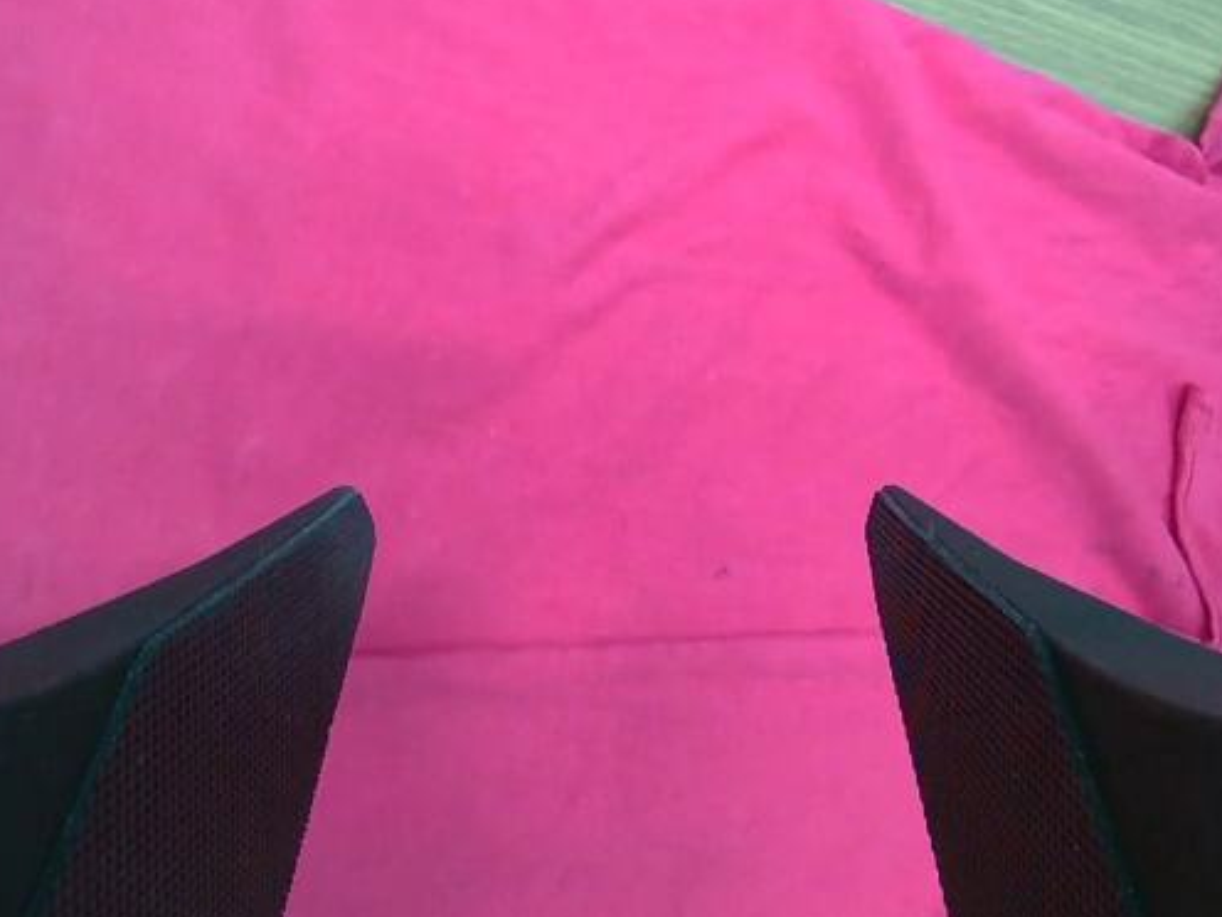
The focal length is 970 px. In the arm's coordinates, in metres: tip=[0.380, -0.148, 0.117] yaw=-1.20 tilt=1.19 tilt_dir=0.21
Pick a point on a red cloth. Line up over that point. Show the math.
Red cloth: pixel (311, 151)
Spot straight below the gripper: (476, 572)
Error right in the picture ≈ -0.050 m
Error up in the picture ≈ 0.105 m
Picture right, in the arm's axes = (cos(yaw), sin(yaw)) = (cos(-1.20), sin(-1.20)) = (0.362, -0.932)
Picture up, in the arm's axes = (-sin(yaw), cos(yaw)) = (0.932, 0.362)
Move = error right × picture right + error up × picture up = -0.050 × (0.362, -0.932) + 0.105 × (0.932, 0.362) = (0.080, 0.085) m
Target = tip + move = (0.380, -0.148) + (0.080, 0.085) = (0.460, -0.063) m
Distance to move = √(0.080² + 0.085²) = 0.117 m
Lined up to begin with (within 0.02 m)? 0.117 ≥ 0.02, so no
